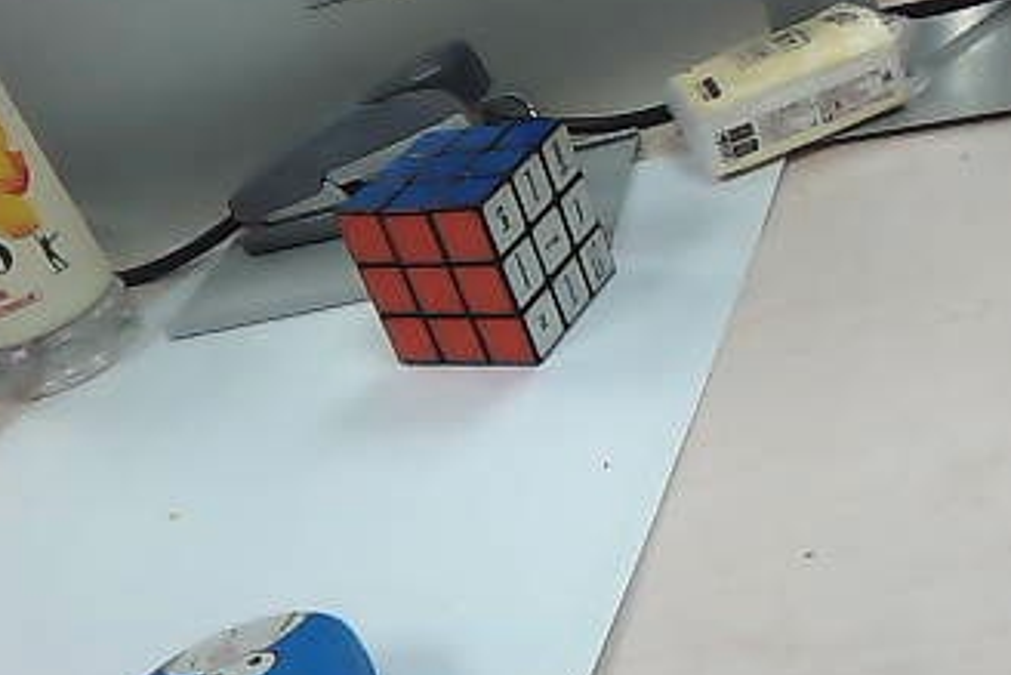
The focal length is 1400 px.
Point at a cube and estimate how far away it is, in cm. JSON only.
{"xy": [479, 248], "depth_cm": 42.0}
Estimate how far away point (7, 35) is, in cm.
57.4
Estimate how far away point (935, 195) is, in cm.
45.3
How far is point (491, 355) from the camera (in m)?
0.447
